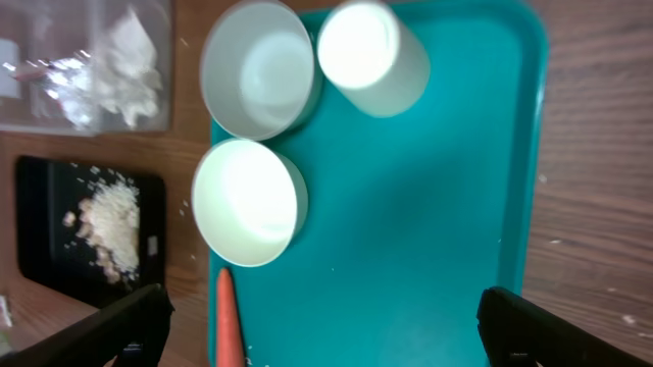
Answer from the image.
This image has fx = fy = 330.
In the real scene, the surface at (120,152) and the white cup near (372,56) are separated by 388 millimeters, point to point.
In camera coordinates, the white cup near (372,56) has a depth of 210 millimeters.
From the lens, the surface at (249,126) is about 323 millimeters away.
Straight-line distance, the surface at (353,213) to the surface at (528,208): 142 millimeters.
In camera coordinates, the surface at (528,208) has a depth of 243 millimeters.
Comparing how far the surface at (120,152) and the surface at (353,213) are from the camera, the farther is the surface at (120,152).
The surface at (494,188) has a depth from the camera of 263 millimeters.
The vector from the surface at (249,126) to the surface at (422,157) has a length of 165 millimeters.
